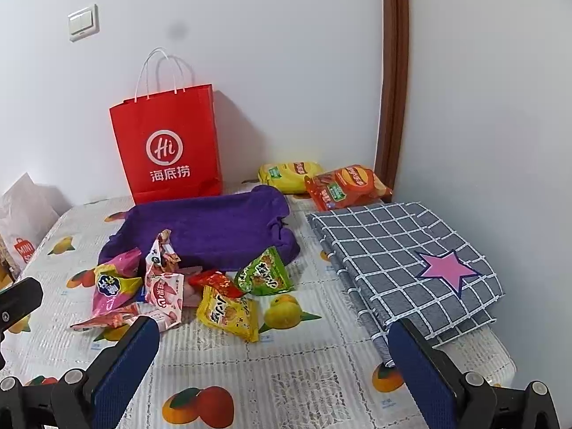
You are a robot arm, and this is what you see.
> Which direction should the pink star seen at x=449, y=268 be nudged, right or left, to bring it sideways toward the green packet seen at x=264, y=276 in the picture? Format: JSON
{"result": "left"}
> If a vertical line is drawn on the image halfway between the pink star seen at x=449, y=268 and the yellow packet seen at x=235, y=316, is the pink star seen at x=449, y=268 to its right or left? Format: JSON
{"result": "right"}
